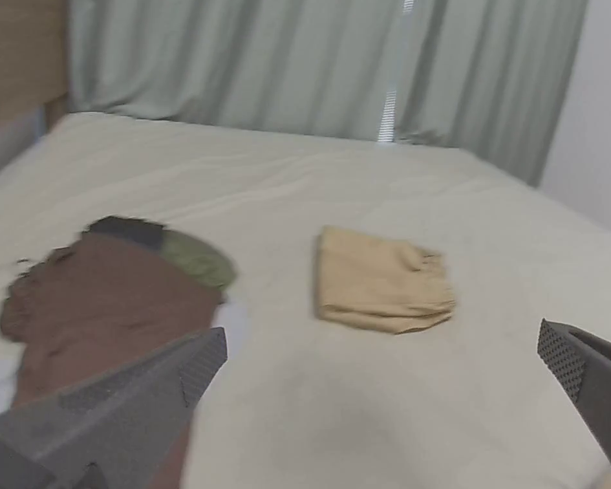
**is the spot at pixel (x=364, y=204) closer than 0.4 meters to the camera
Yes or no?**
no

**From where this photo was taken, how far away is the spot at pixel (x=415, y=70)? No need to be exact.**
around 145 centimeters

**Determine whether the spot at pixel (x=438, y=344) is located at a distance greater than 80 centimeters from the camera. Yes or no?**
no

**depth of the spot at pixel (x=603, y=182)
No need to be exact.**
around 161 centimeters

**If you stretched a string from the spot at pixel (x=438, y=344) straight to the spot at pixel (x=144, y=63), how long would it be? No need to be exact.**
around 135 centimeters

